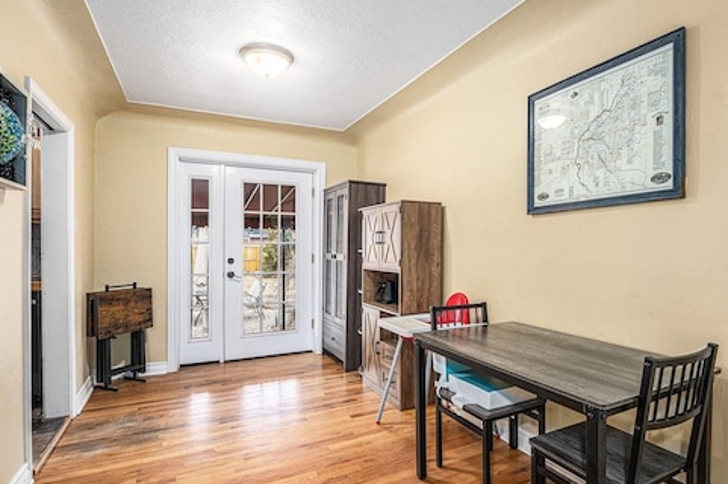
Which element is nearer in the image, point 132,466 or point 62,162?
point 132,466

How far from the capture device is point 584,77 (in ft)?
6.85

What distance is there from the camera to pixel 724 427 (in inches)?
59.5

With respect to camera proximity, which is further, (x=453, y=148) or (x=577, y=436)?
(x=453, y=148)

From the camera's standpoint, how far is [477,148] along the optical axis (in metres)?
2.96

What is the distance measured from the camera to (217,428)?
2903 millimetres

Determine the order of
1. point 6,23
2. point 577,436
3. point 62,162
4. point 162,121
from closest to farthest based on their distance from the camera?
1. point 577,436
2. point 6,23
3. point 62,162
4. point 162,121

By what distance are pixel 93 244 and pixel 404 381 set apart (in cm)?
303

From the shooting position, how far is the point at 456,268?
3178 mm

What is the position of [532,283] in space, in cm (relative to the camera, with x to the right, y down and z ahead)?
(102, 25, 245)

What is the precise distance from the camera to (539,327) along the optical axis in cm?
237

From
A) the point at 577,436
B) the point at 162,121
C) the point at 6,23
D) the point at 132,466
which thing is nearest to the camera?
the point at 577,436

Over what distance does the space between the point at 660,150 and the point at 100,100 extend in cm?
400

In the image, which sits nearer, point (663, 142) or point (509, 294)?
point (663, 142)

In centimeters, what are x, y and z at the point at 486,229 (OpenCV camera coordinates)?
(86, -9, 286)

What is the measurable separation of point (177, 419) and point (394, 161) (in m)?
2.79

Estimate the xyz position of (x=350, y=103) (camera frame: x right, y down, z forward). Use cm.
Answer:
(-10, -121, 374)

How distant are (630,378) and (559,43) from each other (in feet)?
5.93

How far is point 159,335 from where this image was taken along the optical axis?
425cm

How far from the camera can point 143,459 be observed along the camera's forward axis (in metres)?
2.54

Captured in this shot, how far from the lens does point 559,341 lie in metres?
2.04

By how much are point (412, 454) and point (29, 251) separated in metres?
2.35

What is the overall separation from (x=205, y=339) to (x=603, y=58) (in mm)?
4173
